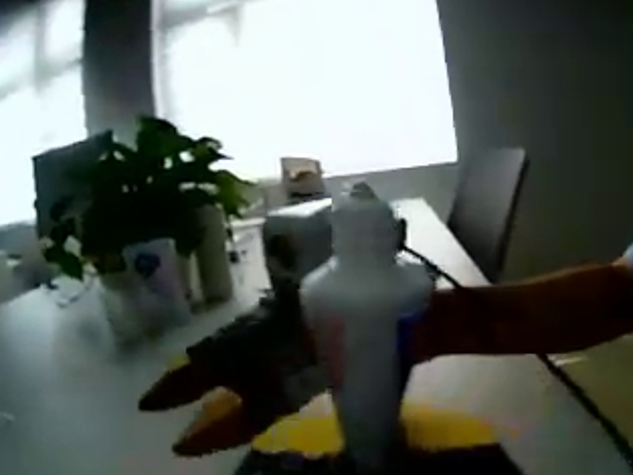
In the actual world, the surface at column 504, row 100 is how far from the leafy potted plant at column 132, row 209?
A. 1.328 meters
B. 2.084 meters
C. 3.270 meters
B
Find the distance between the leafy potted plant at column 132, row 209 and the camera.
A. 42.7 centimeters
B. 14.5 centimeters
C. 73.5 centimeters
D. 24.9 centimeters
C
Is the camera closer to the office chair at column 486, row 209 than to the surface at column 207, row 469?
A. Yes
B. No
B
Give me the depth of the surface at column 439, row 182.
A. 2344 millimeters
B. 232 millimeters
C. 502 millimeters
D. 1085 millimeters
A
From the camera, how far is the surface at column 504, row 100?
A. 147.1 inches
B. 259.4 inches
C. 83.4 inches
C
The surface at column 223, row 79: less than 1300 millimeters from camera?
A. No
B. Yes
A
